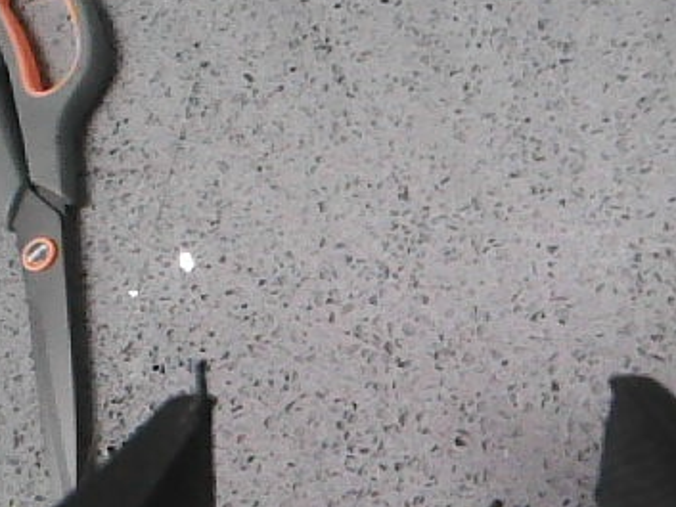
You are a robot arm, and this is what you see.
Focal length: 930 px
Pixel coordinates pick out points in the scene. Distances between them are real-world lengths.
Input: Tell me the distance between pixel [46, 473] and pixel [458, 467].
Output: 4.5 in
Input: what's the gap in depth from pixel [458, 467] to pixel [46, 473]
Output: Just about 1.5 in.
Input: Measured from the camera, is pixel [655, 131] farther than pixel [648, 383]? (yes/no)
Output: Yes.
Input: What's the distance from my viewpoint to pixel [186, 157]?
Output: 11.6 in from the camera.
